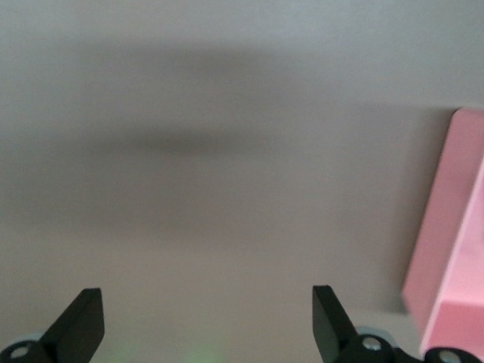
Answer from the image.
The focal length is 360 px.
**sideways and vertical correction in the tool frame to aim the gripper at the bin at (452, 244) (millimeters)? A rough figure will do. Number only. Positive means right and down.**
(271, 66)

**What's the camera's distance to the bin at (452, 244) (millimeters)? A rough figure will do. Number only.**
416

